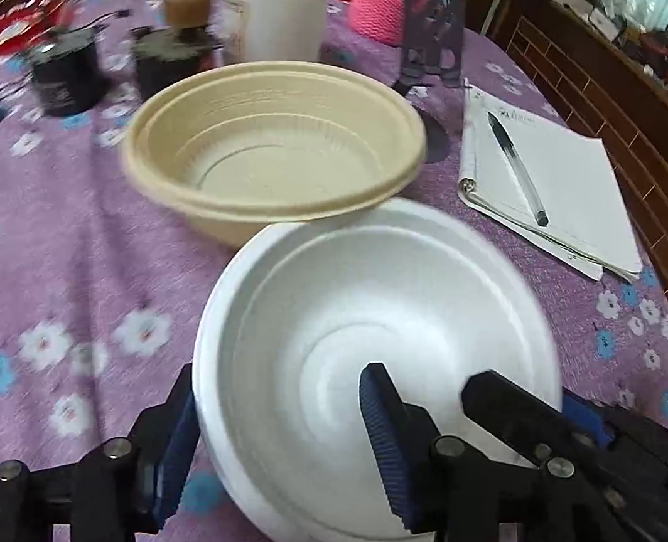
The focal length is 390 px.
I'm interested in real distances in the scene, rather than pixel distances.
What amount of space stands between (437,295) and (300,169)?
112mm

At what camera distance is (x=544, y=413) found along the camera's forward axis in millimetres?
100

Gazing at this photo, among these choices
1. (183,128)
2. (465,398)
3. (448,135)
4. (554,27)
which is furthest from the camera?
(554,27)

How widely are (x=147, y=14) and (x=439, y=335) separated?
422 millimetres

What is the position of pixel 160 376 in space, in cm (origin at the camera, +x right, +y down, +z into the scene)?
(-7.3, 4.5, 14.8)

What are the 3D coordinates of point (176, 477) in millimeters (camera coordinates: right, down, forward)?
(-35, 48, 74)

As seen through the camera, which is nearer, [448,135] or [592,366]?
[592,366]

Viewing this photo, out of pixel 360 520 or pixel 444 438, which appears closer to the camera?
pixel 444 438

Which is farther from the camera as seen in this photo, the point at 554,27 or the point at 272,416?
the point at 554,27

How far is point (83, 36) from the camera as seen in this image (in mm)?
199

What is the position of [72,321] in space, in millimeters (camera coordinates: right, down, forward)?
(-119, 24, 147)

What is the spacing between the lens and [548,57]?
851 millimetres

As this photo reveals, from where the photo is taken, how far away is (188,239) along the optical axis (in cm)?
18.6

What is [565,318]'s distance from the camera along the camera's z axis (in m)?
0.223

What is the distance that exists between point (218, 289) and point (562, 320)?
21.6 centimetres

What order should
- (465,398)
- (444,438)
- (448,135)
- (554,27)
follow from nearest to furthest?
(444,438) → (465,398) → (448,135) → (554,27)

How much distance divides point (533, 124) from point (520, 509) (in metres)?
0.375

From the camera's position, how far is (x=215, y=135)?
209mm

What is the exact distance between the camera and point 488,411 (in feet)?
0.378

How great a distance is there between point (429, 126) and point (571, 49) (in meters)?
0.868

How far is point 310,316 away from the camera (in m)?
0.149

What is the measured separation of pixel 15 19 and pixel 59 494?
572 millimetres

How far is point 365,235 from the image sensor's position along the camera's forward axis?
149 millimetres
